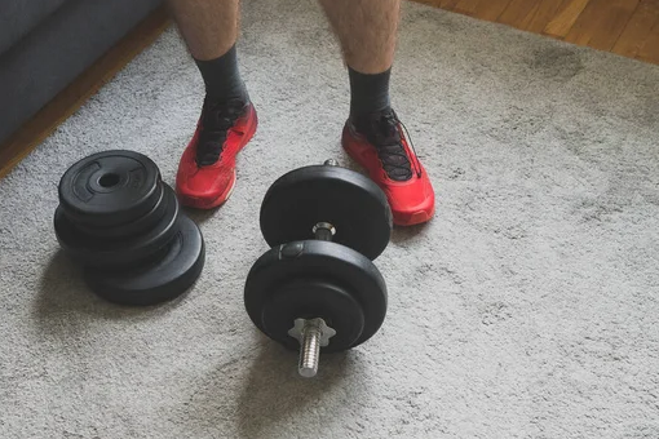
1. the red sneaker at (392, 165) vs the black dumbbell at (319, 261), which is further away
red sneaker
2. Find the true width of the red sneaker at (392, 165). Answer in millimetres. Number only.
93
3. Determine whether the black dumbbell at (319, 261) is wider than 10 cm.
Yes.
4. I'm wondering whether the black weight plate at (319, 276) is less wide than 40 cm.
Yes.
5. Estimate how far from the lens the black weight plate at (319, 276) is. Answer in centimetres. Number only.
205.3
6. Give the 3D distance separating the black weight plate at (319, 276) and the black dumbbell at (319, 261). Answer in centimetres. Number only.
3.2
